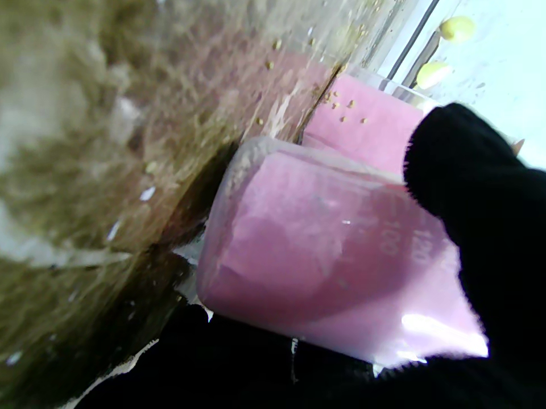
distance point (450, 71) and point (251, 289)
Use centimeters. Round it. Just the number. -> 50
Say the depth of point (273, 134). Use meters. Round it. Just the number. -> 0.14
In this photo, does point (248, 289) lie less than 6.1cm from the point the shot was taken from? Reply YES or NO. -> NO.
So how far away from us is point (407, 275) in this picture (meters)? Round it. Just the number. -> 0.08
